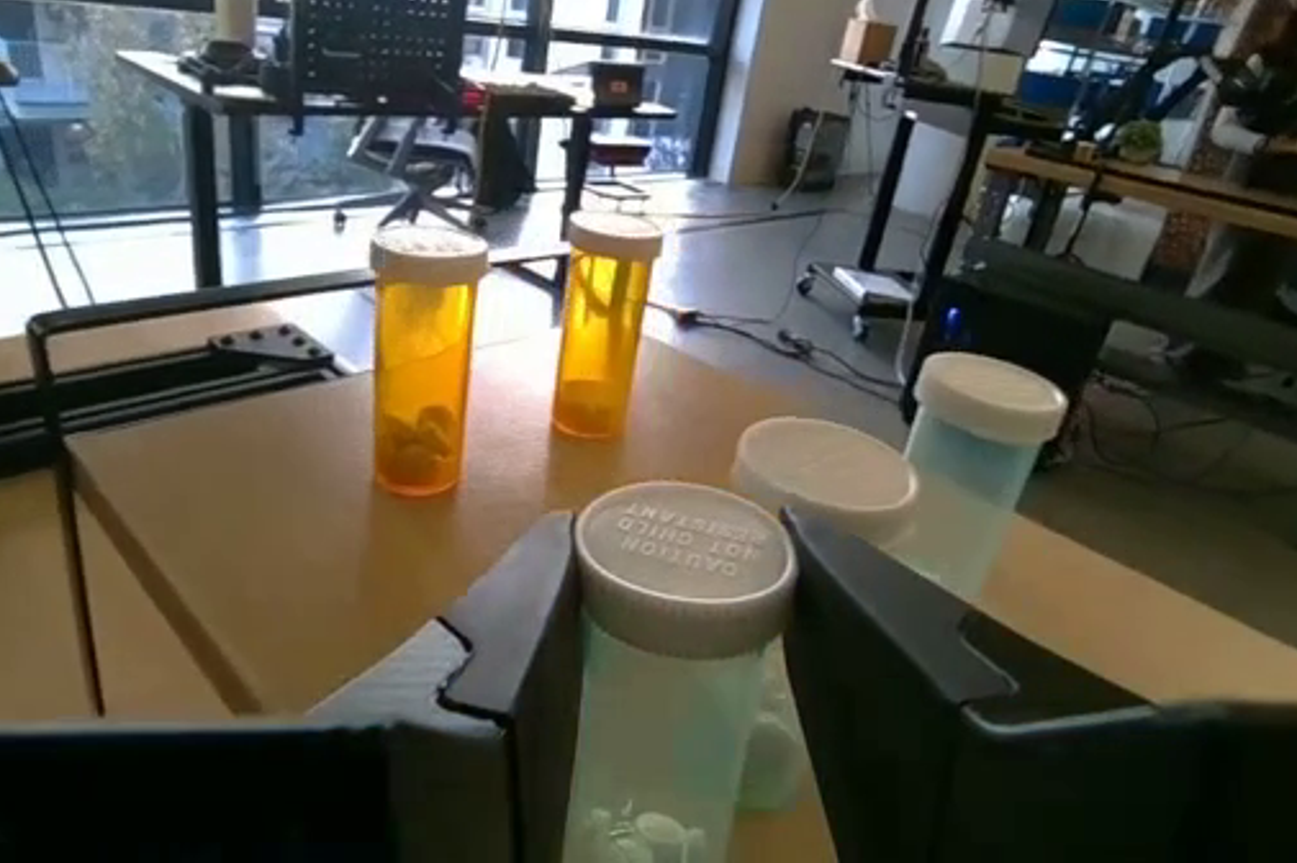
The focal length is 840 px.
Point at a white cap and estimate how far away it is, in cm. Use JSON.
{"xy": [679, 545], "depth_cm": 9.5}
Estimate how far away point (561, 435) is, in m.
0.240
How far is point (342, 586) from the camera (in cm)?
17.1
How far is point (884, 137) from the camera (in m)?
4.942
